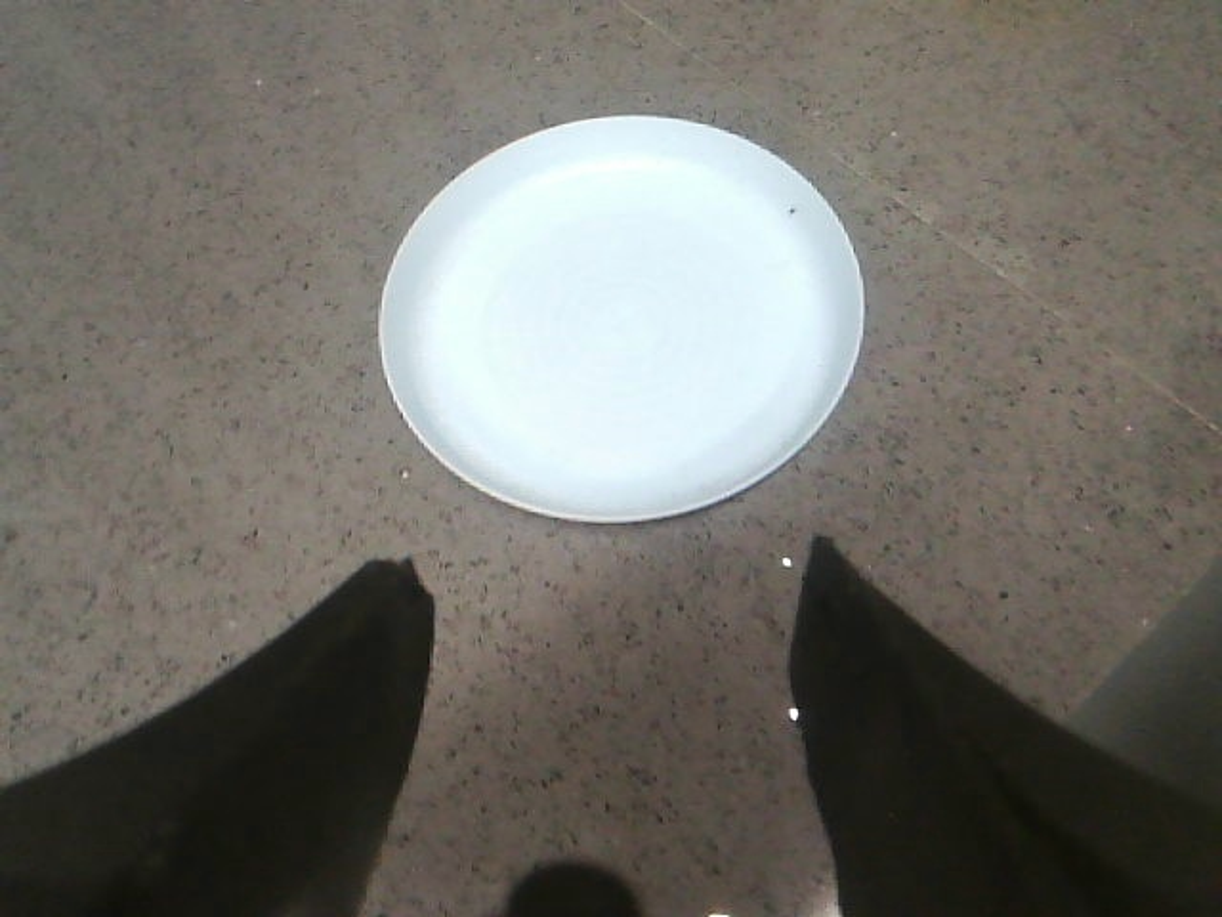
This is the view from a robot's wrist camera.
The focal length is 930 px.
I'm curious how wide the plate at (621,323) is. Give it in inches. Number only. 7.1
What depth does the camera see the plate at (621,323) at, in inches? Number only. 14.5
